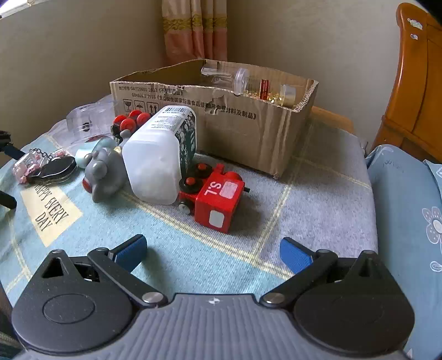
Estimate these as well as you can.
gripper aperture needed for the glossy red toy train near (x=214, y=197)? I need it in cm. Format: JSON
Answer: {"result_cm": 4.7}
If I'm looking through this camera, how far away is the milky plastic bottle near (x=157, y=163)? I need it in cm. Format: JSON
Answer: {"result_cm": 15.2}
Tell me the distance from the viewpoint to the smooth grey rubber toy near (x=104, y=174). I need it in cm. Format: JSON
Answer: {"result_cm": 16.4}
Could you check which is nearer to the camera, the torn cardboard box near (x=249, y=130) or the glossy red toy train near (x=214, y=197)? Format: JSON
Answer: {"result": "glossy red toy train"}
